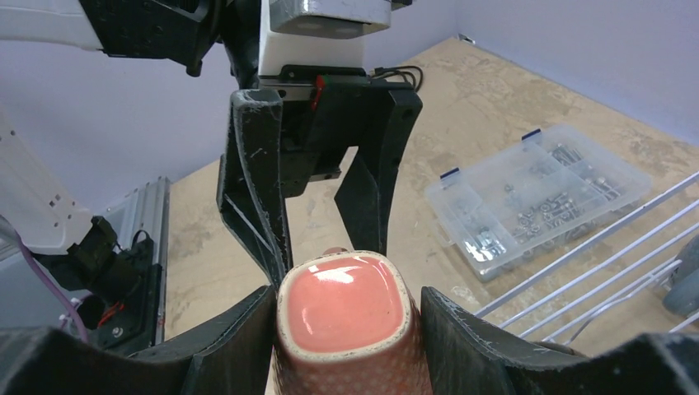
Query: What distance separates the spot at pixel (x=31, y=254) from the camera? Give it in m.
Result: 0.450
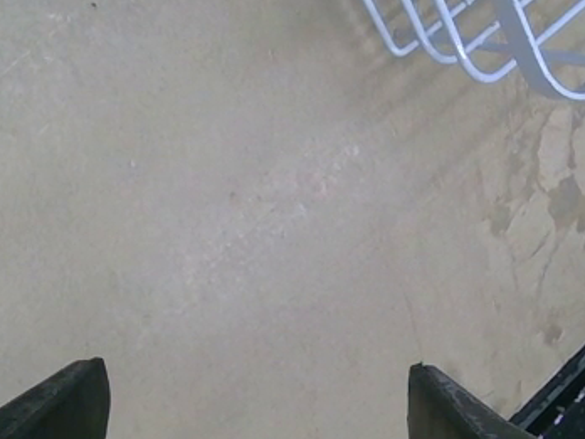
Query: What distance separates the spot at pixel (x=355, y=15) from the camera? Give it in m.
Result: 0.321
